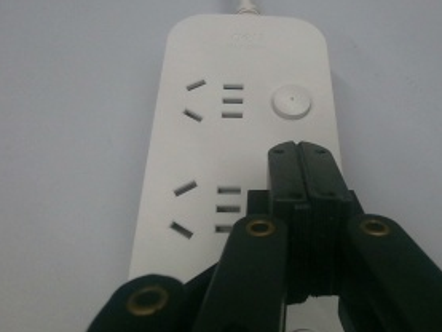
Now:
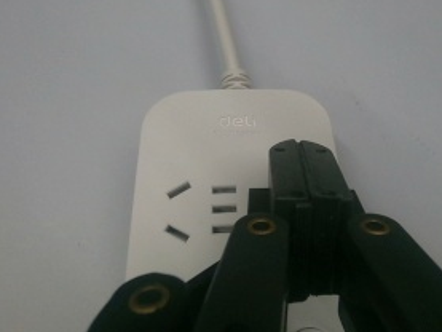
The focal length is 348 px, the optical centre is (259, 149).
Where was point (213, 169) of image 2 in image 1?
[224, 72]
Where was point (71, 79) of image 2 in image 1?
[104, 14]
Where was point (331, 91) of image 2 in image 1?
[332, 37]
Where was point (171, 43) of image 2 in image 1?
out of view
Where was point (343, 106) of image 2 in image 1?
[343, 49]
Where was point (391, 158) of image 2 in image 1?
[382, 93]
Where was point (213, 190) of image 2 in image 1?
[223, 87]
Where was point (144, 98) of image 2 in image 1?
[167, 32]
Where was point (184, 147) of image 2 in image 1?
[201, 55]
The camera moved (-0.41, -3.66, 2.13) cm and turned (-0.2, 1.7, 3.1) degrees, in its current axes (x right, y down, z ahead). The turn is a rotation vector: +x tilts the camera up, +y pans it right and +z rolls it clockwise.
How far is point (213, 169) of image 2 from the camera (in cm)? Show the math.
Match in image 1: (224, 72)
Lens distortion: small
With the camera's turn undone = (224, 72) rotated by (0.2, -1.7, -3.1) degrees = (209, 73)
Disparity in y = 73 - 169 = -96 px
Pixels from centre = 73 - 149 = -76 px
Depth = (focal length * move down - pixels from centre * move ahead) / disparity = (348 * (-3.66) - (-76) * 2.13) / (-96) = (-1273.68 - (-161.88)) / (-96) = -1111.8 / (-96) = 11.6 cm
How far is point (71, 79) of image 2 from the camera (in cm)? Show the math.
Match in image 1: (104, 14)
Lens distortion: small
With the camera's turn undone = (104, 14) rotated by (0.2, -1.7, -3.1) degrees = (84, 20)
Disparity in y = 20 - 79 = -59 px
Pixels from centre = 20 - 149 = -129 px
Depth = (focal length * move down - pixels from centre * move ahead) / disparity = (348 * (-3.66) - (-129) * 2.13) / (-59) = (-1273.68 - (-274.77)) / (-59) = -998.91 / (-59) = 16.9 cm
